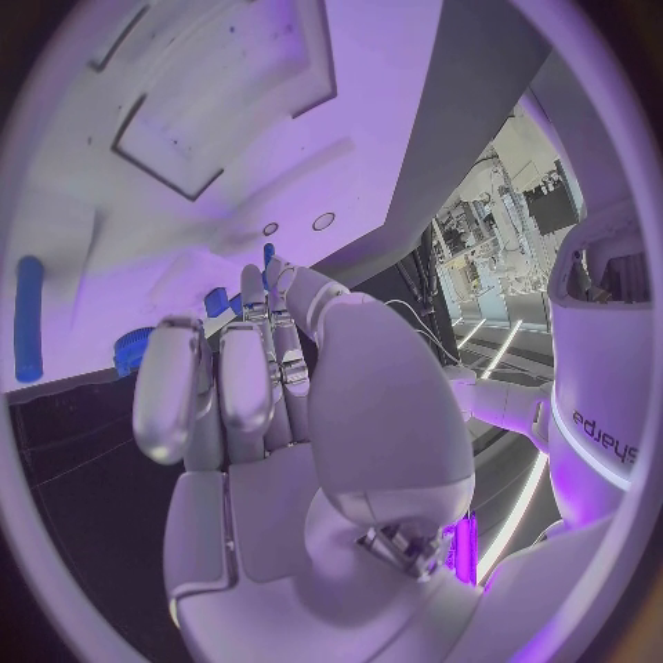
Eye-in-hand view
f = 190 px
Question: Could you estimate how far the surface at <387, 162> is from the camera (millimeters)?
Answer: Maybe 123 mm.

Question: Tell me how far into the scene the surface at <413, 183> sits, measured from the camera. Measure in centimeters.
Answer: I'd estimate 17.0 cm.

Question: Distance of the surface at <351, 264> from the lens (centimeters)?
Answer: 37.6 cm.

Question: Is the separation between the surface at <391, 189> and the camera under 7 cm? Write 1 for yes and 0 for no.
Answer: 0

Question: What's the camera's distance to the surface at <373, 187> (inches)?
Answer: It's about 5.9 in away.

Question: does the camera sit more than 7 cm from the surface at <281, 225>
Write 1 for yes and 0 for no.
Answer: 1

